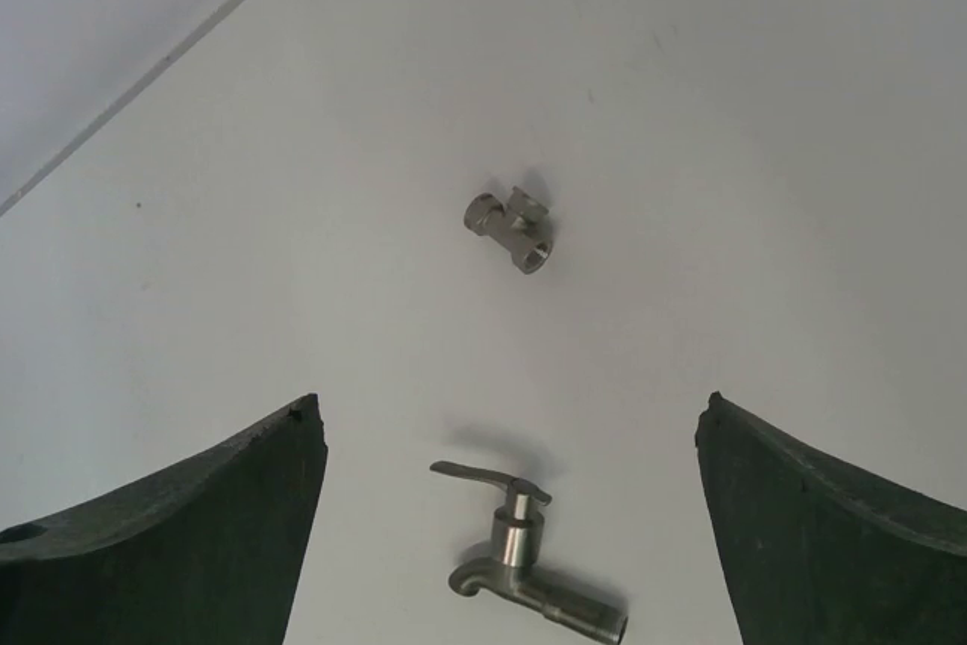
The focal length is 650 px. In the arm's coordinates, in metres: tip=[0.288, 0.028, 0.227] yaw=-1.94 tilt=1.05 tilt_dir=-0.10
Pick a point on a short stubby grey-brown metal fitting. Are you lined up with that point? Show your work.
Short stubby grey-brown metal fitting: at (511, 223)
Spot straight below the gripper: (684, 400)
Error right in the picture ~ -0.097 m
Error up in the picture ~ 0.107 m
Picture right, in the arm's axes = (cos(yaw), sin(yaw)) = (cos(-1.94), sin(-1.94)) = (-0.361, -0.933)
Picture up, in the arm's axes = (-sin(yaw), cos(yaw)) = (0.933, -0.361)
Move = error right * picture right + error up * picture up = -0.097 * (-0.361, -0.933) + 0.107 * (0.933, -0.361) = (0.135, 0.052) m
Target = tip + move = (0.288, 0.028) + (0.135, 0.052) = (0.423, 0.080) m
Distance to move = sqrt(0.135**2 + 0.052**2) = 0.145 m
Lined up (within 0.02 m)? 0.145 >= 0.02, so no
